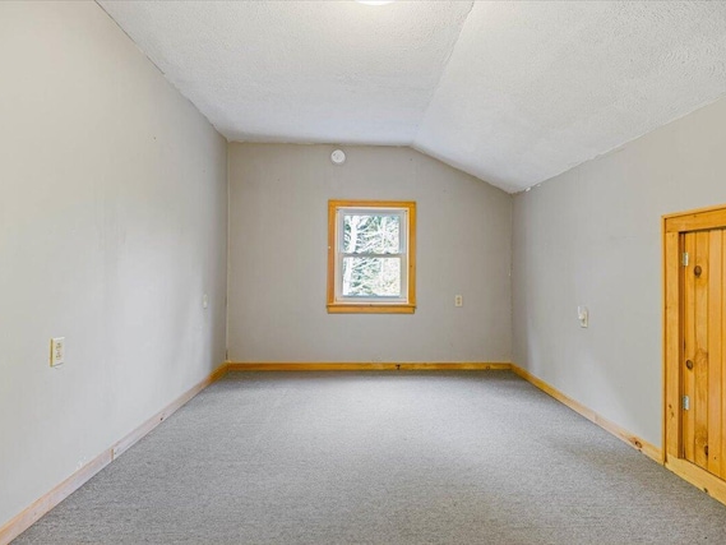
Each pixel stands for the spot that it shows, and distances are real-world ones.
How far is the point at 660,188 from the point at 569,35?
1.05 m

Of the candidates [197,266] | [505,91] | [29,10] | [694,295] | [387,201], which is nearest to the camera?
[29,10]

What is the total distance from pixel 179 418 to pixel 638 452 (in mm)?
3073

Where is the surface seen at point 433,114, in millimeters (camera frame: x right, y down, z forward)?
(598, -1351, 3995)

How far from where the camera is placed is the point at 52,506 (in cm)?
211

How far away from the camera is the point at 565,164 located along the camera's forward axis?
378 cm

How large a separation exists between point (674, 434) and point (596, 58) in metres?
2.05

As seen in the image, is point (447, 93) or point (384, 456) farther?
point (447, 93)

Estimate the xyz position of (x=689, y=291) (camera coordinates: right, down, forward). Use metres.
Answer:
(1.74, 0.10, 2.51)

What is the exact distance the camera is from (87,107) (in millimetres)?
2359

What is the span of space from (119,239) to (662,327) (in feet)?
10.3

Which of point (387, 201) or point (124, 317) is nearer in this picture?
point (124, 317)

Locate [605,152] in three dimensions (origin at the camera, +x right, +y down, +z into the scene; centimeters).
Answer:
(169, -84, 328)

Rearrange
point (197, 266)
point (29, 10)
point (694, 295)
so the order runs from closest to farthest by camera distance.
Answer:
point (29, 10)
point (694, 295)
point (197, 266)

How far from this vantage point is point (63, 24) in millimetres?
2162

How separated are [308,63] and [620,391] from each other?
9.80 feet

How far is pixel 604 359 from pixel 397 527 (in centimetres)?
208

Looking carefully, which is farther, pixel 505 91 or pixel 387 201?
pixel 387 201

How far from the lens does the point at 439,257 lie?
5223 mm

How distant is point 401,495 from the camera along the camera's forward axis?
2239mm

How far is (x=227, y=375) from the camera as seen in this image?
191 inches

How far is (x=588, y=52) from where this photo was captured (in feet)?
7.79

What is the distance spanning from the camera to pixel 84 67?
2.33 meters
